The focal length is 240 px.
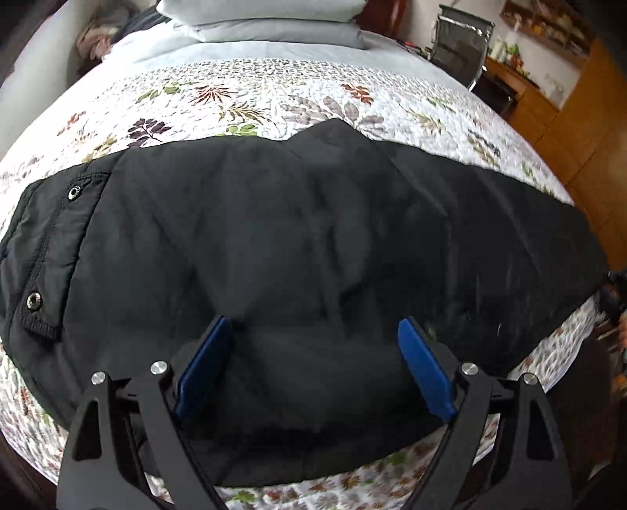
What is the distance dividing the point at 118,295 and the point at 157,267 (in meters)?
0.028

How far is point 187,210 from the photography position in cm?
11.3

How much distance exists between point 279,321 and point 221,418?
5.3cm

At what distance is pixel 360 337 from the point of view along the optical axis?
0.106m

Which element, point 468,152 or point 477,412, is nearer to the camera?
point 477,412

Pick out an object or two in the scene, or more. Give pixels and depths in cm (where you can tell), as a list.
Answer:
- floral quilt (274,90): 32.8 cm
- dark chair (463,42)

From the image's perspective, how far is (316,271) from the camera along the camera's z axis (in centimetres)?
11.2

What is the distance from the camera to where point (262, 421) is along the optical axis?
0.083 m

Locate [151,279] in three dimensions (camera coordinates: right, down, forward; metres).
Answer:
(-0.080, 0.011, 0.097)

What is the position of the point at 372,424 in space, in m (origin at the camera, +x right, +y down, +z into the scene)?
(0.027, 0.080, 0.092)

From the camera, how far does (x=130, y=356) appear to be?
0.266 feet

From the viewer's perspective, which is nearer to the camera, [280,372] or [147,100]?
[280,372]

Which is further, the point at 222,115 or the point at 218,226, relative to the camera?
the point at 222,115

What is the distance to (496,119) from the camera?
57.4cm

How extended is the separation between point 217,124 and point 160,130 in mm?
73

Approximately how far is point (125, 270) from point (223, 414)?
8.5 centimetres

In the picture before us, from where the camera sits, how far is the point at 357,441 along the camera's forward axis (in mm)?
90

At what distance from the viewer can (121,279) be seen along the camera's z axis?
0.092 metres
